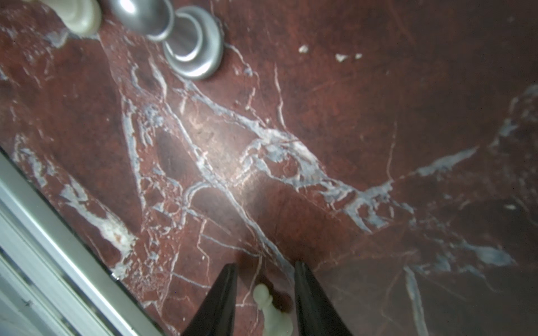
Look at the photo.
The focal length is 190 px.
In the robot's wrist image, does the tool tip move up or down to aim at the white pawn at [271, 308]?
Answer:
down
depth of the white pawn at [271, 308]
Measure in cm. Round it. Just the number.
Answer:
10
